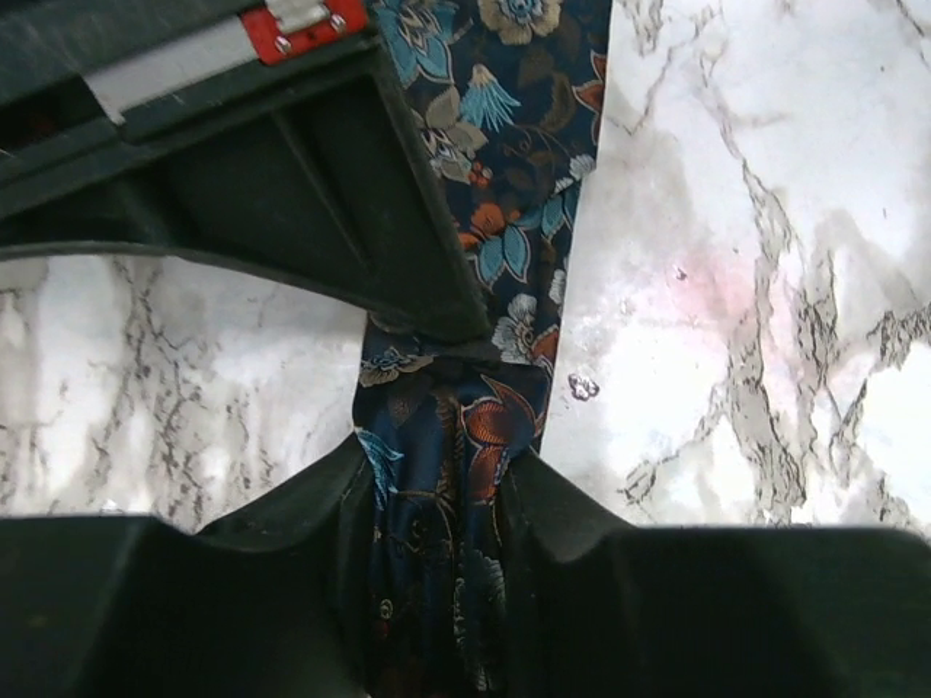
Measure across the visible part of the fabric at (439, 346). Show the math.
Real size ≈ 5.6 cm
Edge pixels: (365, 343), (554, 351)
Size in the image = sqrt((554 - 365)^2 + (351 - 343)^2) = 189 px
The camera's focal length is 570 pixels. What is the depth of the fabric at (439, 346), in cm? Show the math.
Distance from the camera = focal length * real size / size in the image = 570 * 5.6 / 189 = 16.9 cm
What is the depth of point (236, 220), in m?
0.130
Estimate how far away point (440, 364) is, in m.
0.164
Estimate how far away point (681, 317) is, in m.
0.180
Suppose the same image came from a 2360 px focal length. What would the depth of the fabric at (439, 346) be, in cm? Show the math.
Distance from the camera = focal length * real size / size in the image = 2360 * 5.6 / 189 = 69.9 cm
